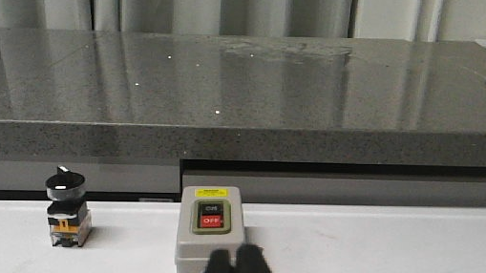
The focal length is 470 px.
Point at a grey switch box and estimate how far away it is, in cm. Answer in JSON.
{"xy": [208, 233], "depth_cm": 39.5}
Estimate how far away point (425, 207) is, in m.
0.549
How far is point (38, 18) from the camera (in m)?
1.095
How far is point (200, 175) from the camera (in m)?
0.535
